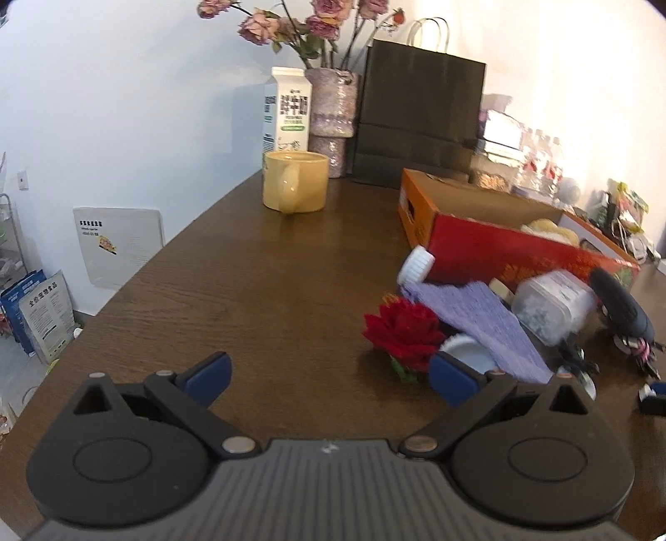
Range to point (200, 152)? Answer in a sentence.
The estimated depth of point (200, 152) from the camera is 74.3cm.

Compare the depth of point (533, 245) and point (414, 174). Which is farther? Answer in a sentence.
Out of point (533, 245) and point (414, 174), the one further from the camera is point (414, 174).

Give me the range from the camera to point (516, 306). Answer in a sentence.
Looking through the camera, point (516, 306) is about 25.7cm away.

Quick one: depth of point (563, 346)? Answer in a sentence.
The estimated depth of point (563, 346) from the camera is 20.0cm.

